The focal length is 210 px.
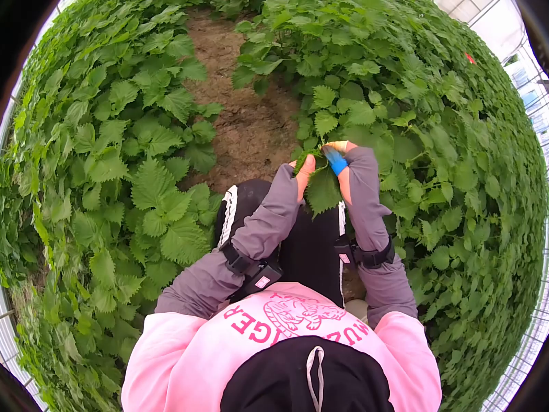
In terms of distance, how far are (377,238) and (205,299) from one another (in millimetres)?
282

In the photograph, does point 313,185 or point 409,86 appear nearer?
point 313,185

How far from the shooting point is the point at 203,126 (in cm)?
57.9

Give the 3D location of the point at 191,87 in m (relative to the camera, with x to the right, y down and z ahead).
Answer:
(-0.379, -0.552, 0.815)

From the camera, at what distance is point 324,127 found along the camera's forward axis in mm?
557

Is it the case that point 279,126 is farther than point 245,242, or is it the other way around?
point 279,126

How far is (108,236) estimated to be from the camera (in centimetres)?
31.7

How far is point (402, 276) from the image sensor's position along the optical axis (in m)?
0.31

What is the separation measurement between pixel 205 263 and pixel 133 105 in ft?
1.84

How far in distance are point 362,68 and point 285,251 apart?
1.676 ft

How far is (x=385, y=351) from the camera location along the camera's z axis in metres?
0.20

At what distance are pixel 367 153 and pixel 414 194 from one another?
239 mm

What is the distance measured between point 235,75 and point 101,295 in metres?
0.80

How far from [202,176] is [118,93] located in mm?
469

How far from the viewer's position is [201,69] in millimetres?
503

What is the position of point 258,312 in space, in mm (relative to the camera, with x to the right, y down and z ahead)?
(-18, 137, 246)

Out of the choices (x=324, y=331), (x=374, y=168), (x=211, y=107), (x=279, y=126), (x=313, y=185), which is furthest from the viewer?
(x=279, y=126)

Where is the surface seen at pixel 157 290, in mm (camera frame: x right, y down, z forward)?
(-246, 181, 373)

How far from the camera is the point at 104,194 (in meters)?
0.34

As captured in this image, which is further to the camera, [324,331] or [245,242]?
[245,242]

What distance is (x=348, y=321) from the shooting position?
0.809ft

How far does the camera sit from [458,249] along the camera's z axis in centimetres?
42.4

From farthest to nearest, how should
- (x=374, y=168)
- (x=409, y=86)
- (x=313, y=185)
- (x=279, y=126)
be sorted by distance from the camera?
1. (x=279, y=126)
2. (x=409, y=86)
3. (x=313, y=185)
4. (x=374, y=168)
